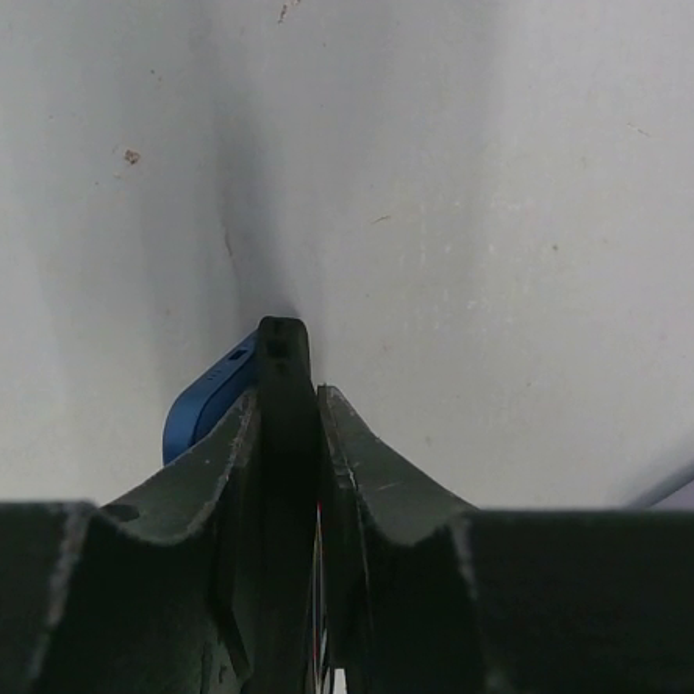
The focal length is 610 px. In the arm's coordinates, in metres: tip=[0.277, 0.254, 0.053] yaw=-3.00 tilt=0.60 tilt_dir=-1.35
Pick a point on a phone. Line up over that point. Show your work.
Phone: at (210, 397)
Going straight down, the gripper lands at: (289, 401)
Error right in the picture ≈ -0.018 m
Error up in the picture ≈ 0.004 m
Picture right, in the arm's axes = (cos(yaw), sin(yaw)) = (cos(-3.00), sin(-3.00)) = (-0.990, -0.141)
Picture up, in the arm's axes = (-sin(yaw), cos(yaw)) = (0.141, -0.990)
Move = error right × picture right + error up × picture up = -0.018 × (-0.990, -0.141) + 0.004 × (0.141, -0.990) = (0.018, -0.001) m
New position = tip + move = (0.277, 0.254) + (0.018, -0.001) = (0.295, 0.253) m
Length of the move = √(0.018² + (-0.001)²) = 0.018 m
Lined up already (within 0.02 m)? 0.018 < 0.02, so yes
